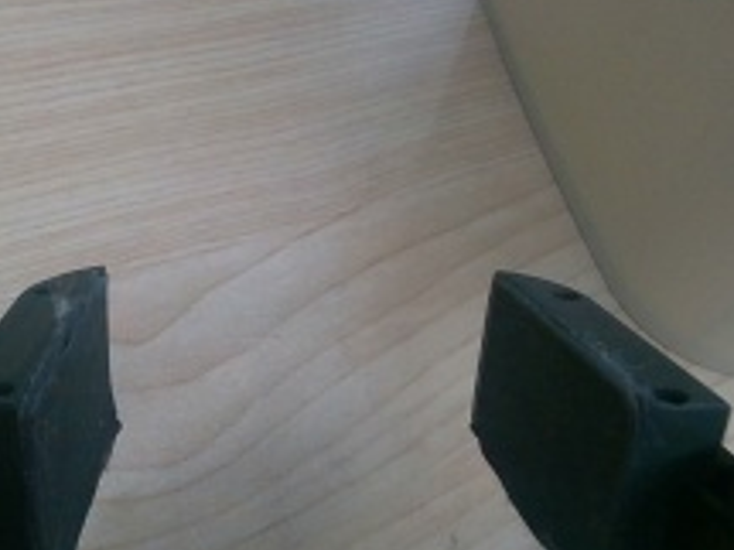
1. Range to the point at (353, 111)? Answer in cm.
18.6 centimetres from the camera.
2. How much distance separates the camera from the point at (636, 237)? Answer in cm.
The depth is 16.9 centimetres.
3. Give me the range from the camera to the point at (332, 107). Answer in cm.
Depth: 18.5 centimetres.
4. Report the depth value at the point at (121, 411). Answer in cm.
Approximately 12.8 centimetres.
